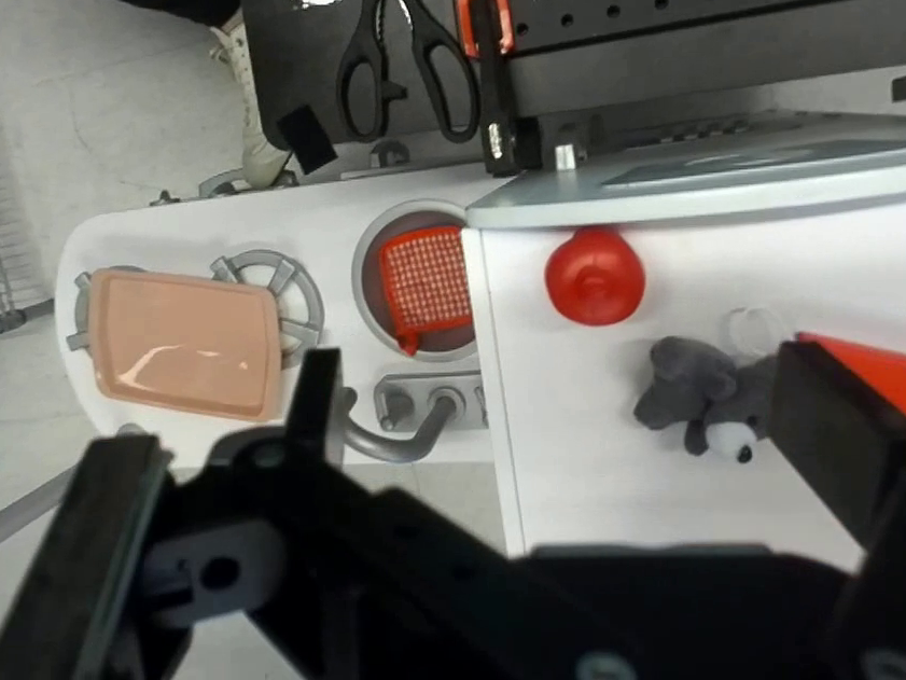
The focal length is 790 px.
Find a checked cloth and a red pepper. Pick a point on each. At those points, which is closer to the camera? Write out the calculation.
Checked cloth: pixel (426, 276), depth ≈ 80.5 cm
Red pepper: pixel (594, 276), depth ≈ 31.4 cm
Comparison: 31.4 < 80.5
Closer: red pepper
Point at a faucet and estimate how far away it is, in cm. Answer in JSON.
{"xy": [421, 431], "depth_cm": 69.7}
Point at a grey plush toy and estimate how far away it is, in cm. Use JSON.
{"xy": [695, 389], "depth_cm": 32.9}
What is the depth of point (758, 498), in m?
0.360
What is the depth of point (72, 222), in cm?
136.9
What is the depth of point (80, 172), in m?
1.348
